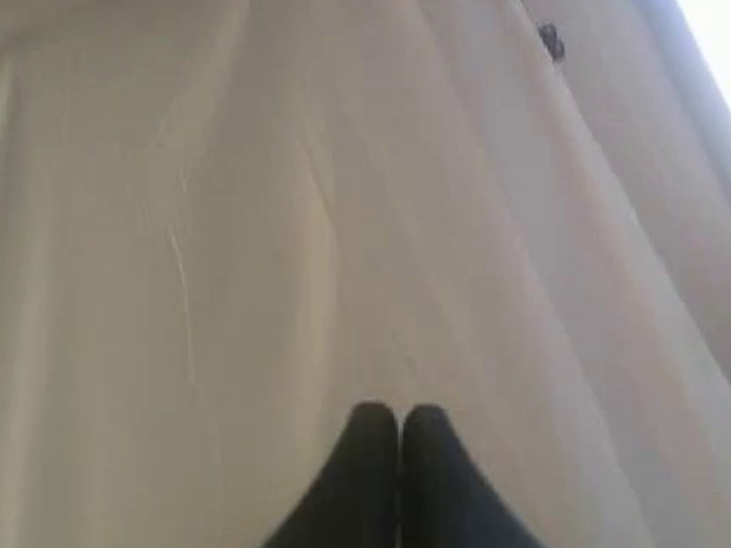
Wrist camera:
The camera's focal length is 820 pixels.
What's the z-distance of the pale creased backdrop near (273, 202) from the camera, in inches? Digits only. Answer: 20.2
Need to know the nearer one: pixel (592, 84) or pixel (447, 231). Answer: pixel (447, 231)
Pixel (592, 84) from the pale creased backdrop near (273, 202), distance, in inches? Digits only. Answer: 25.1
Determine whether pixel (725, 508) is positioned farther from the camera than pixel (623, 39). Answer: no
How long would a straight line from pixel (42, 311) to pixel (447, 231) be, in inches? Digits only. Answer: 9.7
